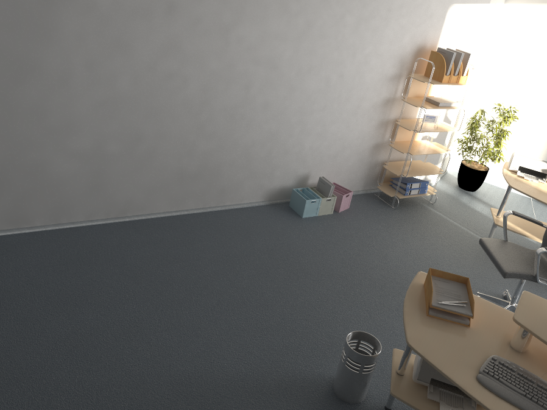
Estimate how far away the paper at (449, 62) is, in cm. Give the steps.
Edge pixels: (446, 49), (446, 75)
Real span ≈ 26.4 cm
Span in the image = 75 − 49 = 26 px
Focal length ≈ 540 px
Depth = focal length × real span / span in the image = 540 × 26.4 / 26 = 548.3 cm
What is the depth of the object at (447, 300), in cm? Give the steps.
Edge pixels: (430, 303), (472, 314)
Real span ≈ 24.2 cm
Span in the image = √((472 − 430)² + (314 − 303)²) = 43 px
Depth = focal length × real span / span in the image = 540 × 24.2 / 43 = 303.9 cm
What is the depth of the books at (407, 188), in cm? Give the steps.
Edge pixels: (390, 185), (427, 187)
Real span ≈ 41.0 cm
Span in the image = √((427 − 390)² + (187 − 185)²) = 37 px
Depth = focal length × real span / span in the image = 540 × 41.0 / 37 = 598.4 cm
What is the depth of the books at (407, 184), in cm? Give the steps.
Edge pixels: (390, 183), (428, 183)
Real span ≈ 41.6 cm
Span in the image = 428 − 390 = 38 px
Depth = focal length × real span / span in the image = 540 × 41.6 / 38 = 591.2 cm
